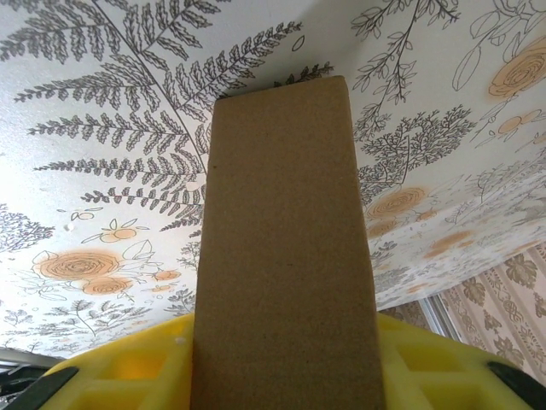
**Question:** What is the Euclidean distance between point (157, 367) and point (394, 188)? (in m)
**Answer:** 0.165 m.

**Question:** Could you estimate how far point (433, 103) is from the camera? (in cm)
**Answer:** 13.6 cm.

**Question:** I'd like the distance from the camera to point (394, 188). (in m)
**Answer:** 0.198 m.

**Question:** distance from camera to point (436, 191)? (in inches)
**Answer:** 8.7 in.

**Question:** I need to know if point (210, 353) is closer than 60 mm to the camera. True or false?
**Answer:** False.

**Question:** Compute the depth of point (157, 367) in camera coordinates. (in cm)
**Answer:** 7.4 cm.

